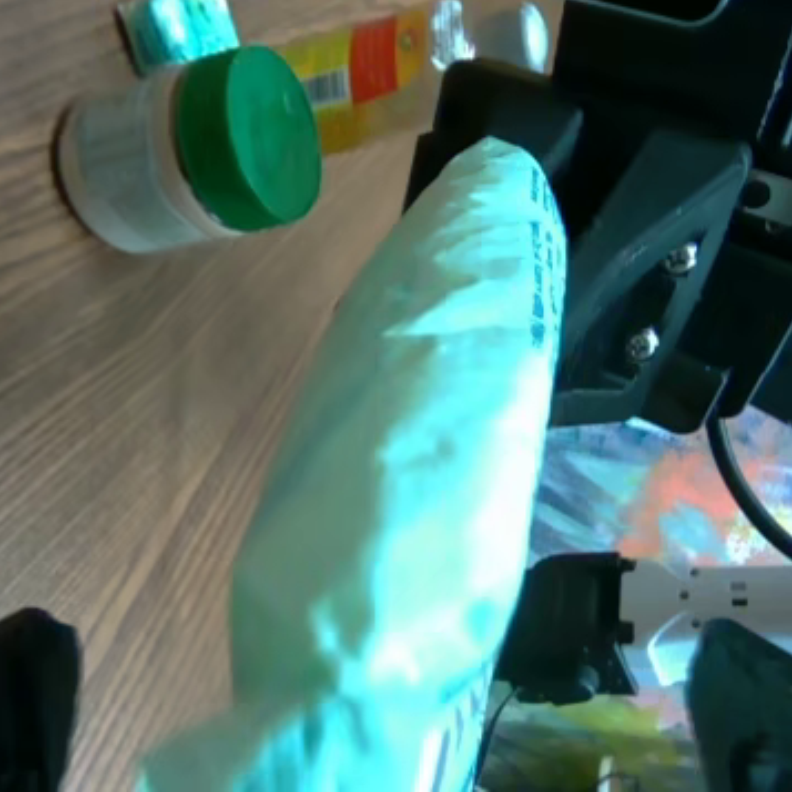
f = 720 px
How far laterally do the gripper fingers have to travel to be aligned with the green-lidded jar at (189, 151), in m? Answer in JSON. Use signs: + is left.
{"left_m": 0.066}
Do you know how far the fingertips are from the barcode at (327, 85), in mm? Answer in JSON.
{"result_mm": 317}
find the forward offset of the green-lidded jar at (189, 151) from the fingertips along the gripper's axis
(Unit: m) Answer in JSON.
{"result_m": 0.197}
